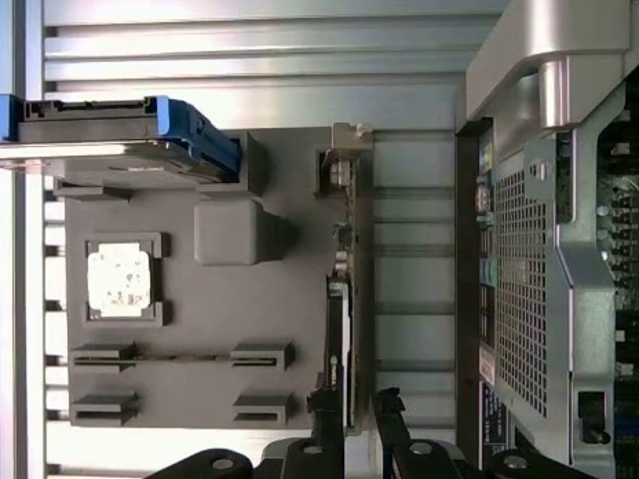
The camera sees the surface at column 309, row 176 at a depth of 37.3 cm.
Seen from the camera, of the surface at column 628, row 124 and the surface at column 559, row 292 the further one is the surface at column 628, row 124.
For the surface at column 391, row 73 versus the surface at column 347, row 370, the deeper object is the surface at column 391, row 73.
